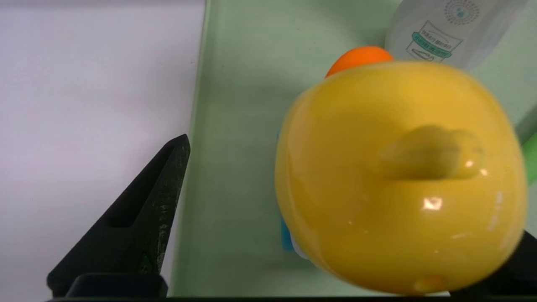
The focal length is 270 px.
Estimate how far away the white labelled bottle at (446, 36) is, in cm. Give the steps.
True size ≈ 5.1 cm
Edge pixels: (387, 36), (502, 36)
Size in pixels = 502 - 387 = 115 px
Depth = focal length * true size / size in pixels = 270 * 5.1 / 115 = 12.0 cm
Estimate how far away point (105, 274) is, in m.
0.060
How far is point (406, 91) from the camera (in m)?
0.042
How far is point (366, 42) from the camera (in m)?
0.168
